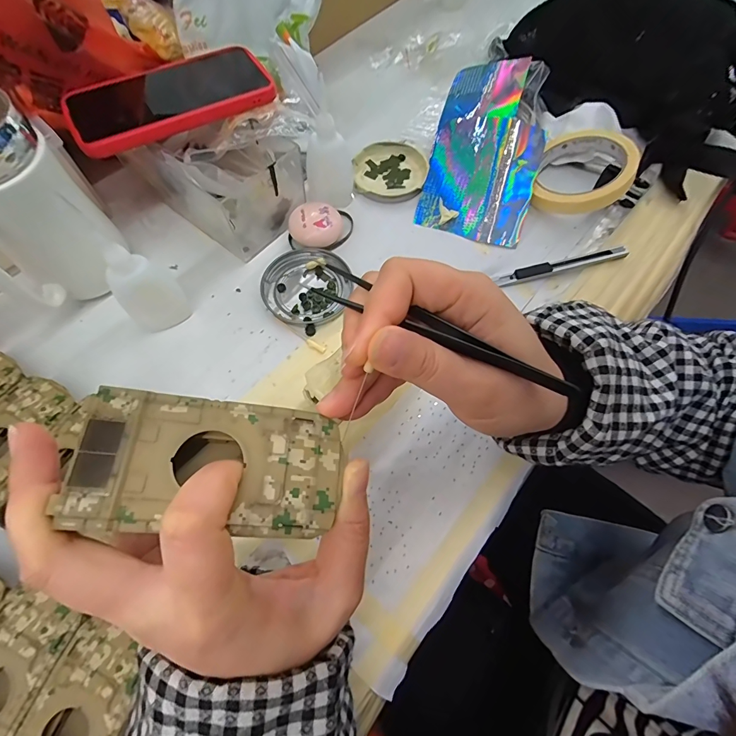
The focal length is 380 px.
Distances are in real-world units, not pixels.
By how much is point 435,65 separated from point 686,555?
0.560m

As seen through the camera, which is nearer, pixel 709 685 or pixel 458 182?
pixel 709 685

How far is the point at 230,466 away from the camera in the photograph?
0.471ft

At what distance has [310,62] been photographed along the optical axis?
0.367 metres

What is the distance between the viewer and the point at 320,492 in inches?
6.12

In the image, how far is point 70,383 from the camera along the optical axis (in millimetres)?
288

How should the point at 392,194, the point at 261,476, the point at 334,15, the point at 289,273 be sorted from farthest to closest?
the point at 334,15 → the point at 392,194 → the point at 289,273 → the point at 261,476

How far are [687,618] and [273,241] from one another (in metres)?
0.400

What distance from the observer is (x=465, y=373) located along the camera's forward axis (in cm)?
16.2

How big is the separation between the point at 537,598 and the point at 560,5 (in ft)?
2.172

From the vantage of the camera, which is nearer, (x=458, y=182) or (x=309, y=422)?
(x=309, y=422)

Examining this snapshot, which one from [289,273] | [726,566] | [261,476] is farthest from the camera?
[289,273]

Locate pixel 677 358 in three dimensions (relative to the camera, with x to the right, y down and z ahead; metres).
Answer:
(0.200, -0.006, 0.247)

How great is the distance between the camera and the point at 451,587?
0.843 feet

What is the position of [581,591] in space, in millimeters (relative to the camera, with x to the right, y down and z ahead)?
(181, 189, 325)

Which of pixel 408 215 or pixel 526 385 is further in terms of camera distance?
pixel 408 215

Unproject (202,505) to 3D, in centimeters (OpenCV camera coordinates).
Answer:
(-5.3, 4.4, 12.4)

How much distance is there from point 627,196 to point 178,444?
0.453m

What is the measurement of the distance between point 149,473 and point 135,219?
13.26 inches

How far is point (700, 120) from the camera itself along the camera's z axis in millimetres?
394

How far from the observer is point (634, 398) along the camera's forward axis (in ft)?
0.683

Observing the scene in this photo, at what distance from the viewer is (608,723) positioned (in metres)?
0.209

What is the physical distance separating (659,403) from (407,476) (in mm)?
160
